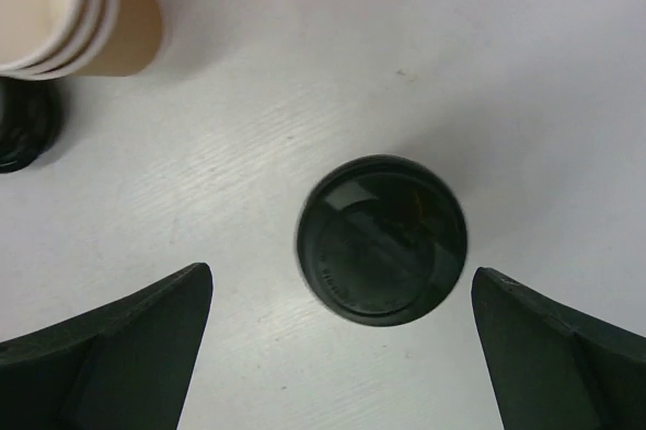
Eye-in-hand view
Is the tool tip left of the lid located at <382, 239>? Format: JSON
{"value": true}
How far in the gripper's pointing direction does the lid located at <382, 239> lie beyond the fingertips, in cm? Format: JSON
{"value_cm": 4.8}
